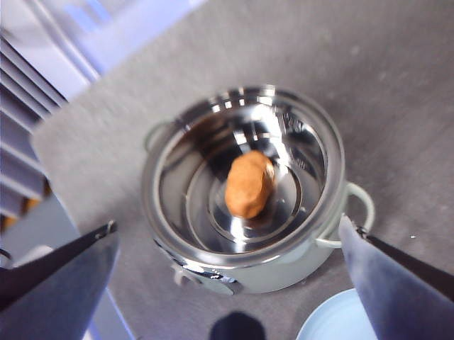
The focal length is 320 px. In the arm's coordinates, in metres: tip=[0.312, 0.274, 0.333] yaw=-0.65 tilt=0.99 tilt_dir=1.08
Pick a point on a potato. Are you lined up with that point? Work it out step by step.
Potato: at (249, 183)
Where the gripper would land if it went straight down: (289, 334)
Offset right in the image ≈ -0.025 m
Offset up in the image ≈ 0.149 m
Image right, in the arm's axes = (cos(yaw), sin(yaw)) = (cos(-0.65), sin(-0.65)) = (0.796, -0.605)
Image up, in the arm's axes = (-sin(yaw), cos(yaw)) = (0.605, 0.796)
Move = offset right × image right + offset up × image up = -0.025 × (0.796, -0.605) + 0.149 × (0.605, 0.796) = (0.070, 0.134) m
New position = tip + move = (0.312, 0.274) + (0.070, 0.134) = (0.382, 0.408) m
Length of the move = √(0.070² + 0.134²) = 0.151 m
Lined up (within 0.02 m)? 0.151 ≥ 0.02, so no
